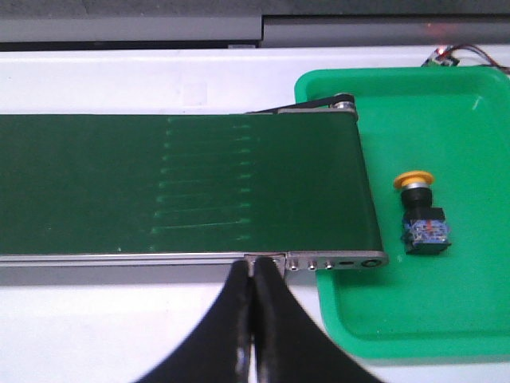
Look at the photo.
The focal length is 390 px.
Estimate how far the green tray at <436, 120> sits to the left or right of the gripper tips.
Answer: 21.4 cm to the right, roughly.
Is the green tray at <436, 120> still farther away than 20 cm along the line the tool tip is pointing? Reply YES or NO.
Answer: YES
